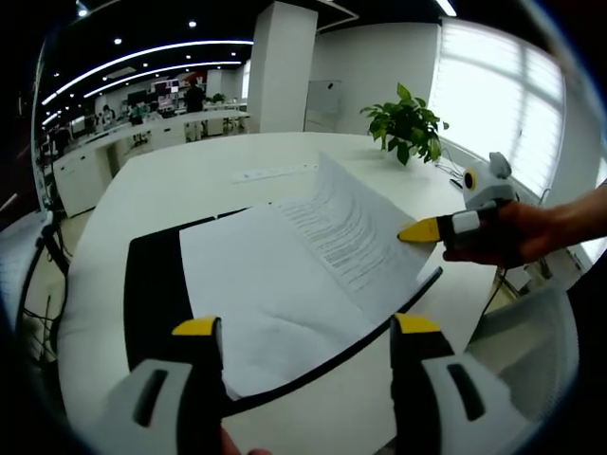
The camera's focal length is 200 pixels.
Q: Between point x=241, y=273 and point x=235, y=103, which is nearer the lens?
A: Point x=241, y=273.
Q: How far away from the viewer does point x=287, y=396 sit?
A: 142 millimeters.
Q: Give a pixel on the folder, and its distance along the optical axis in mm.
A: x=153, y=285, 212 millimeters
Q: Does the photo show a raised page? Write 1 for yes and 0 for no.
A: 1
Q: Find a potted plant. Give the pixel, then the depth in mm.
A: x=408, y=124, 698 millimeters
